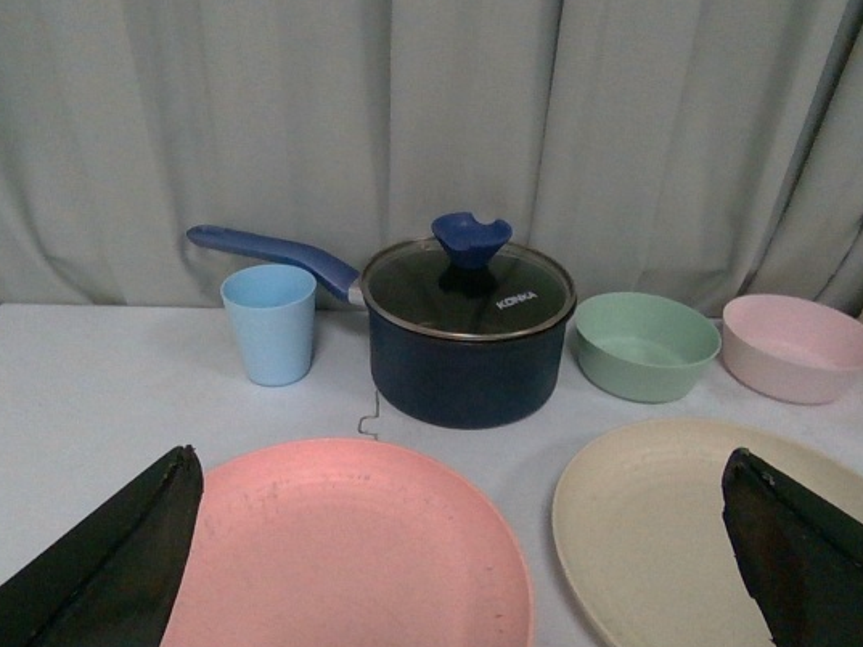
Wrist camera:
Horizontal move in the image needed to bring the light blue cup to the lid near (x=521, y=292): right.
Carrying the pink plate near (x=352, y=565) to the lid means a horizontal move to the right in the frame.
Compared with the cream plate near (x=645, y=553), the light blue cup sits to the left in the photo.
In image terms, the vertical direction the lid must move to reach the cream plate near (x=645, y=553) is down.
